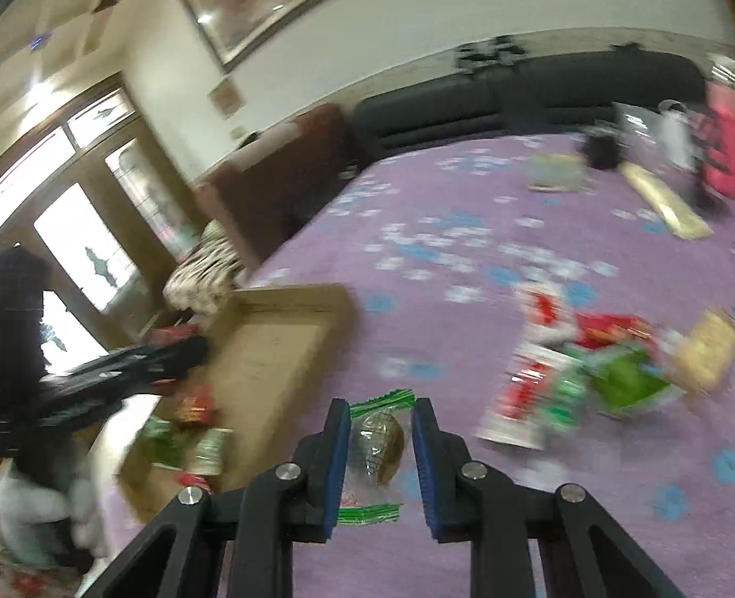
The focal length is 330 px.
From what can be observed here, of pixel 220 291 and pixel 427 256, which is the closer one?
pixel 427 256

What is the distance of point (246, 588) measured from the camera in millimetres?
38

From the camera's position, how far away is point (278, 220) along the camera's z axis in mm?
1466

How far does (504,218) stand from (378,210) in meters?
0.218

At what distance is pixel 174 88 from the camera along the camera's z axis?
2090mm

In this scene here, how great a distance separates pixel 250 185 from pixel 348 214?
0.984 meters

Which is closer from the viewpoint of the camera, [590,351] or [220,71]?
[590,351]

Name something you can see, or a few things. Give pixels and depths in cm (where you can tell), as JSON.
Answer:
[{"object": "box", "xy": [277, 351], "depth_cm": 34.5}, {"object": "brown sweet", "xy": [378, 442], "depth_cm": 10.9}, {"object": "pink bottle", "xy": [728, 155]}, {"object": "dark cup", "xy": [601, 150], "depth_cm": 33.2}, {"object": "booklet", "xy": [558, 173], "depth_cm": 37.2}, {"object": "long yellow packet", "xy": [664, 205]}]

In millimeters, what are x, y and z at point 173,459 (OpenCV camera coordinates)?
(-212, 167, 275)

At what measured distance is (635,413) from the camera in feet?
0.470

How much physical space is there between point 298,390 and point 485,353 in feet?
0.500

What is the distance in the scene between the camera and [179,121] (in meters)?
2.378

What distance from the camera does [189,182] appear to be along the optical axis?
9.555ft

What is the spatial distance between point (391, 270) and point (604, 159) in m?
0.345

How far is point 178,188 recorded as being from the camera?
9.228ft

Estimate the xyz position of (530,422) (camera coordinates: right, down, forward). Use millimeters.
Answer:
(101, 75, 173)

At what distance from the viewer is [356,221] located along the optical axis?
1.682 ft
